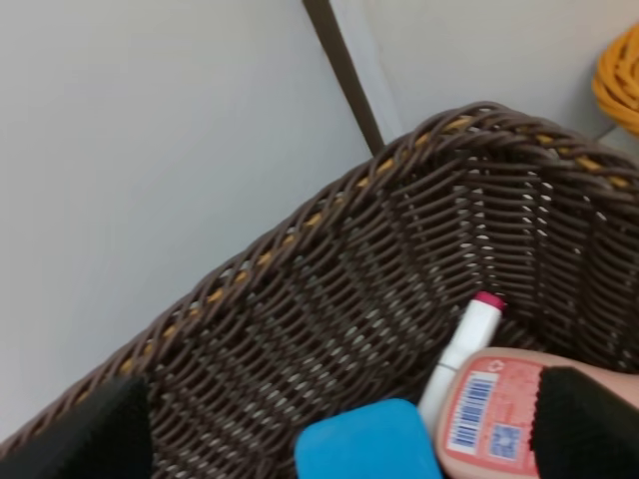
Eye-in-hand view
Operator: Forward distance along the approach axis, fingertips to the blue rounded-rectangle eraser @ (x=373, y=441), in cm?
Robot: 8 cm.
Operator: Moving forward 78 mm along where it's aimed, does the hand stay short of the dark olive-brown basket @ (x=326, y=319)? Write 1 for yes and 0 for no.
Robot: 1
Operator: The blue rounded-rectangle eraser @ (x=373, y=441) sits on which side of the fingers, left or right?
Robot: Right.
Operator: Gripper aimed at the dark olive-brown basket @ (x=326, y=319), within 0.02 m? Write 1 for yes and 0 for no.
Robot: 0
